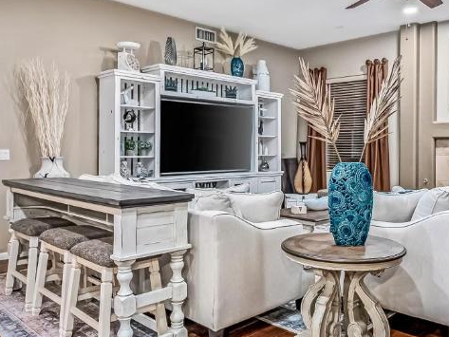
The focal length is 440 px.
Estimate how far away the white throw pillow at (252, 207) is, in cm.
270.9
